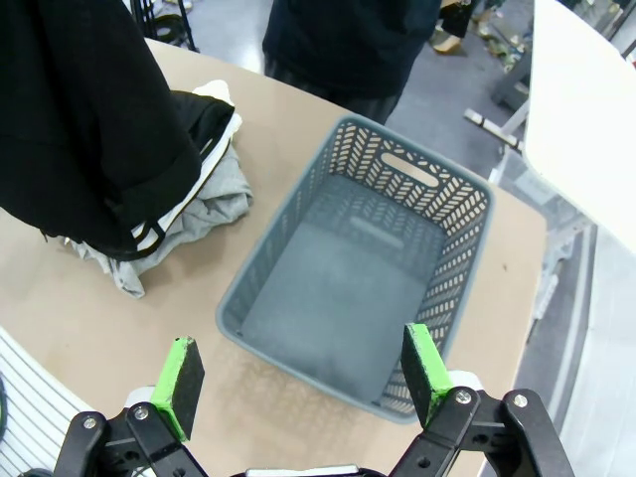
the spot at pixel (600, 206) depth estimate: 62.8cm
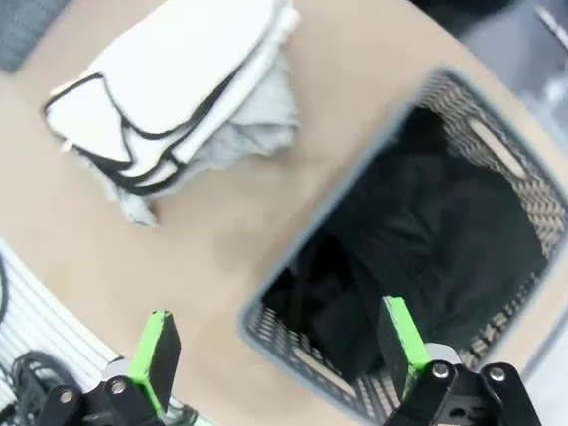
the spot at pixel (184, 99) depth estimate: 33.6cm
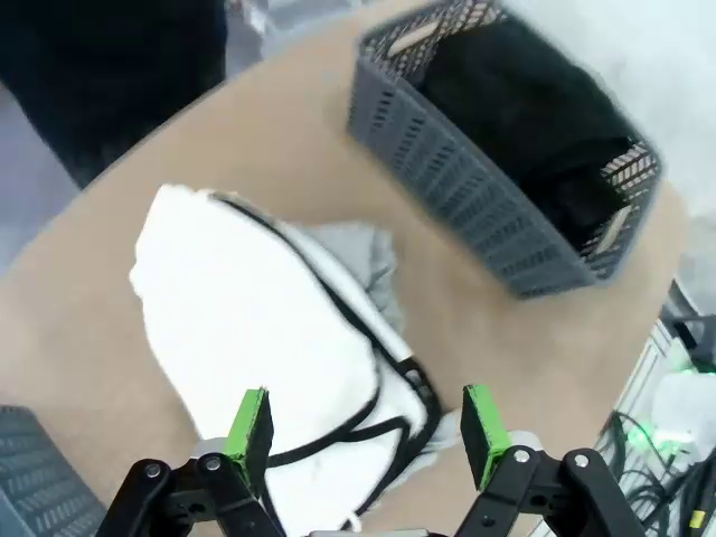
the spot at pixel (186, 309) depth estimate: 30.9cm
